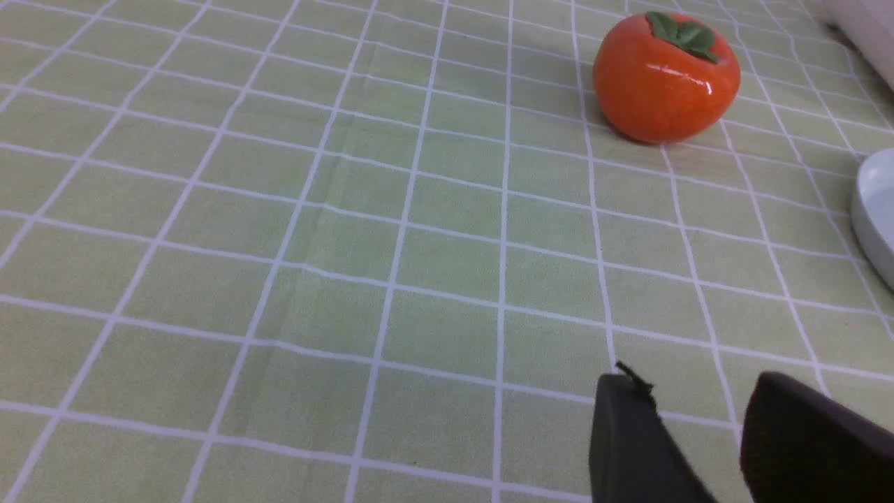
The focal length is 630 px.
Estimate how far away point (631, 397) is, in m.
0.10
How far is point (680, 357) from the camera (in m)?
0.25
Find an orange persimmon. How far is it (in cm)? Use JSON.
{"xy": [663, 76], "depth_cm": 32.4}
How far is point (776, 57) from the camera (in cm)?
49.6
